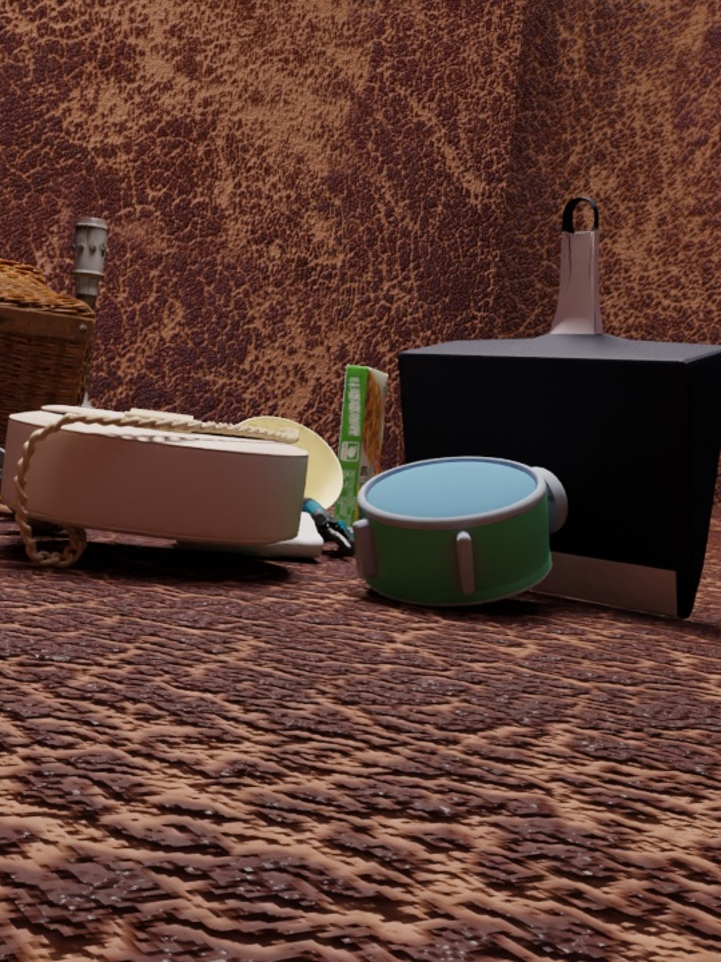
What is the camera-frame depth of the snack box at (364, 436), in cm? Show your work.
Edge pixels: (365, 367), (351, 525)
True span across the view ≈ 16.2 cm
Span in pixels = √((365 − 351)² + (525 − 367)²) = 159 px
Focal length ≈ 1230 px
Depth = focal length × true span ÷ span in pixels = 1230 × 16.2 ÷ 159 = 125.3 cm
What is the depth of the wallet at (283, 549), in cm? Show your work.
Edge pixels: (176, 542), (322, 548)
True span across the view ≈ 11.7 cm
Span in pixels = √((322 − 176)² + (548 − 542)²) = 146 px
Depth = focal length × true span ÷ span in pixels = 1230 × 11.7 ÷ 146 = 98.6 cm
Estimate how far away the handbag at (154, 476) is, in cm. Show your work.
Edge pixels: (3, 486), (304, 486)
True span across the view ≈ 21.3 cm
Span in pixels = 304 − 3 = 301 px
Depth = focal length × true span ÷ span in pixels = 1230 × 21.3 ÷ 301 = 87.0 cm
